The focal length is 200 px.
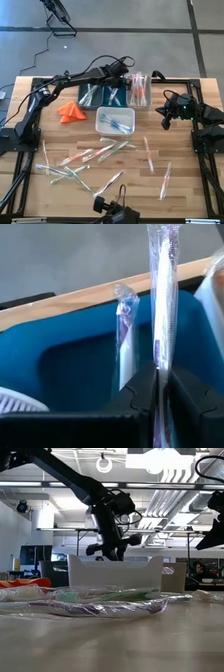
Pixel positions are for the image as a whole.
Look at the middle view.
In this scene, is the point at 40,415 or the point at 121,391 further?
the point at 121,391

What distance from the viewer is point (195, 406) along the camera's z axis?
5.8cm

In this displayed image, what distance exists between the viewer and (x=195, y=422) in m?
0.058

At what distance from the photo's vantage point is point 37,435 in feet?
0.122

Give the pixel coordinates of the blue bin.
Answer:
(65, 361)

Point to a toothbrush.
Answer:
(163, 298)

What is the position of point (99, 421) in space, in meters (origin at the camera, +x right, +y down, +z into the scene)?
(-0.002, 0.015, 0.035)

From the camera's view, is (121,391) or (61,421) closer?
(61,421)

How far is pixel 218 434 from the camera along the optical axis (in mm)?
43

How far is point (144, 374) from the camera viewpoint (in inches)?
3.29

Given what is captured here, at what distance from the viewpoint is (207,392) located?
0.065 meters

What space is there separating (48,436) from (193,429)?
0.044 meters

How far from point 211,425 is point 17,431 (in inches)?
1.67

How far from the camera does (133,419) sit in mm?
34

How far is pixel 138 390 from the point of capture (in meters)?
0.070

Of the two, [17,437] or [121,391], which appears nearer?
[17,437]

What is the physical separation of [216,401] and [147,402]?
0.86 inches

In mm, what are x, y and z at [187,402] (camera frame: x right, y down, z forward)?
(25, 22, 63)
